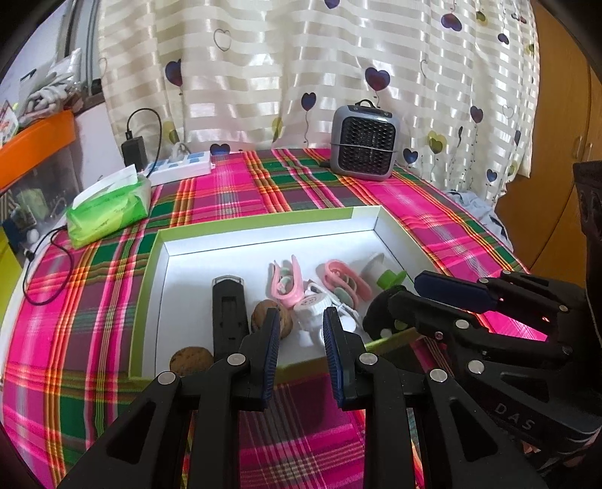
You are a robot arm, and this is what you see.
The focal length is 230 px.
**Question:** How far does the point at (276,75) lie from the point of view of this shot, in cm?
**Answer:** 37.6 cm.

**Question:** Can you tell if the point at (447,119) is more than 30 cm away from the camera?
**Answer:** Yes.

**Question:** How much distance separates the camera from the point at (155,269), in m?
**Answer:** 0.174 m.

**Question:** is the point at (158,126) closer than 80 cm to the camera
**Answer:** Yes.

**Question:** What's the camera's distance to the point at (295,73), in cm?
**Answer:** 36.5 cm.

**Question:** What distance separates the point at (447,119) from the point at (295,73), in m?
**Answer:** 0.481 m.

